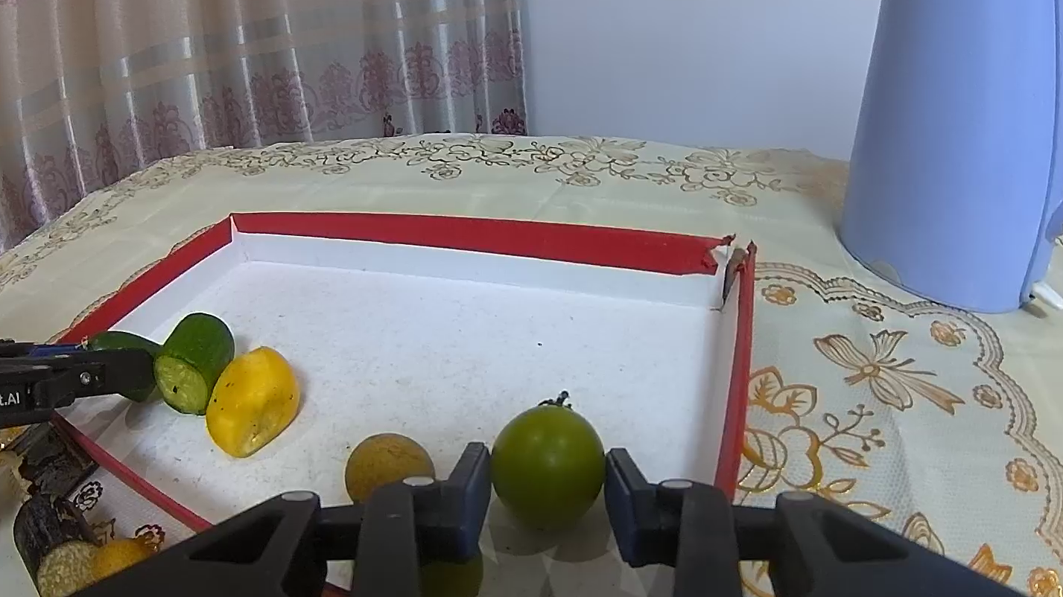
After a quarter turn clockwise of the image, which of the blue electric kettle or the yellow fruit at <255, 397> lies closer to the left edge? the yellow fruit
To keep the green tomato at <548, 455> from colliding with the blue electric kettle, which sideways direction in the image should it not be moved, left or right? right
Reading across the image the way English is read, which one comes later, the blue electric kettle or the yellow fruit at <255, 397>? the blue electric kettle
If the camera panned left, would the small tan round fruit at <122, 552>'s distance from the centre of the view grow? no
Compared with the blue electric kettle, does the yellow fruit at <255, 397> have more room between it and the photo's bottom edge? no
Would sliding the green tomato at <548, 455> rightward in the image start closing the horizontal gap to the small tan round fruit at <122, 552>? no
